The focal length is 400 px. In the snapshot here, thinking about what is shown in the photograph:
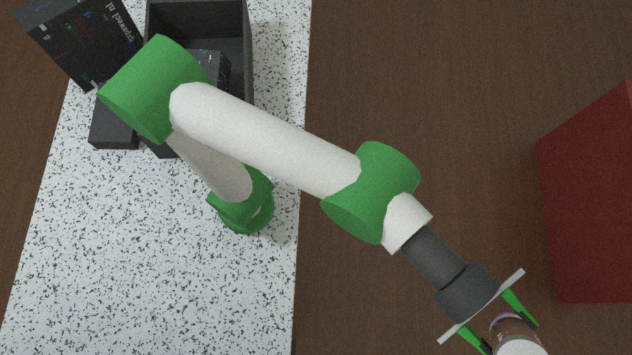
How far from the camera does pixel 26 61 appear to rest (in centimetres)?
186.8

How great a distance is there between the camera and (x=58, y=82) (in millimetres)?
1842

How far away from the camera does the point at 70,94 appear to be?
0.866 m

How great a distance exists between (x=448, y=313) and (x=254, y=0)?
0.843m

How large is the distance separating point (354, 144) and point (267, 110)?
0.976m

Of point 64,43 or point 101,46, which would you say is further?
point 101,46

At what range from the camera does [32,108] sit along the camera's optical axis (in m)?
1.795

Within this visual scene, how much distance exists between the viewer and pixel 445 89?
1.922 m

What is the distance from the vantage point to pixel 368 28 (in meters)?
2.015

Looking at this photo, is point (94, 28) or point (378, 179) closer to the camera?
point (378, 179)

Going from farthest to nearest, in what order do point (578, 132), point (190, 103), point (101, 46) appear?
point (578, 132)
point (101, 46)
point (190, 103)

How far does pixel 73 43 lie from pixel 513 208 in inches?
67.08

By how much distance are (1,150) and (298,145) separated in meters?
1.864

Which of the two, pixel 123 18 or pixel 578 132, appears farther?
pixel 578 132

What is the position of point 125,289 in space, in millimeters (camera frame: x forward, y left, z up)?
(745, 356, -210)

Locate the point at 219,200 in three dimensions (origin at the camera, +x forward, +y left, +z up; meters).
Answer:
(0.662, 0.160, -0.038)

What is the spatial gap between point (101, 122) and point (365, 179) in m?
0.620

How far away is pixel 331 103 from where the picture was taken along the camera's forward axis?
187.1 cm

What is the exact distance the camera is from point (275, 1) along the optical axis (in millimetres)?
969

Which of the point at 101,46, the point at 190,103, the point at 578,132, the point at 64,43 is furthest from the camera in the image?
the point at 578,132

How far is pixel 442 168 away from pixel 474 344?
145.1cm

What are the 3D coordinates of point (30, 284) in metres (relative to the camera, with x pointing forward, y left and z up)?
(0.741, 0.531, -0.199)

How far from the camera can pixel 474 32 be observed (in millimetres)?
2037
